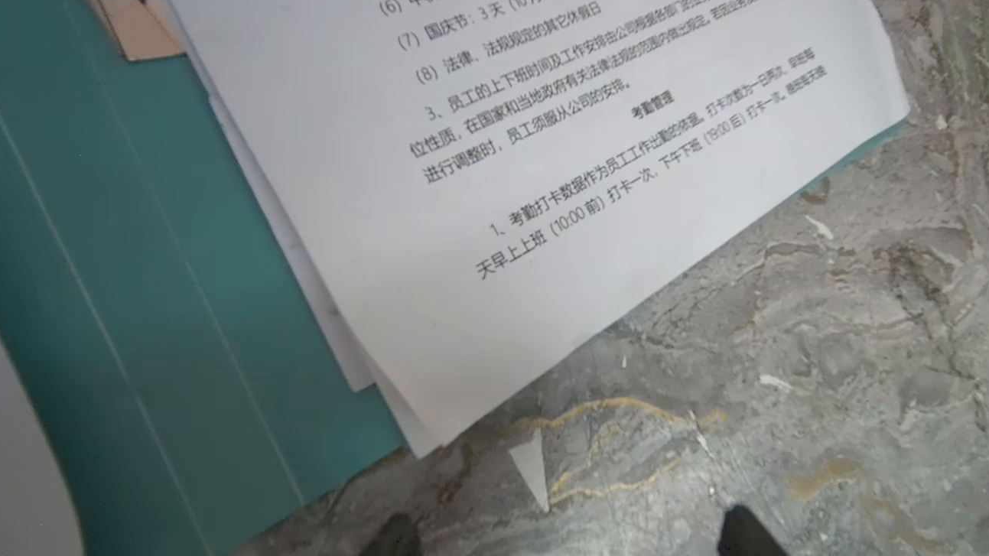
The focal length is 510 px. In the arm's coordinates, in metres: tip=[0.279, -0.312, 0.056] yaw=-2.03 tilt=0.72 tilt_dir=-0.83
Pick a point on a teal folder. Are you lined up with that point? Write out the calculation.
Teal folder: at (65, 157)
Where the gripper would land if lowered straight down: (510, 485)
Offset right in the image ≈ -0.103 m
Offset up in the image ≈ 0.073 m
Image right, in the arm's axes = (cos(yaw), sin(yaw)) = (cos(-2.03), sin(-2.03)) = (-0.443, -0.896)
Image up, in the arm's axes = (-sin(yaw), cos(yaw)) = (0.896, -0.443)
Move = offset right × image right + offset up × image up = -0.103 × (-0.443, -0.896) + 0.073 × (0.896, -0.443) = (0.111, 0.060) m
New position = tip + move = (0.279, -0.312) + (0.111, 0.060) = (0.390, -0.252) m
Distance to move = √(0.111² + 0.060²) = 0.126 m
Lined up (within 0.02 m)? 0.126 ≥ 0.02, so no
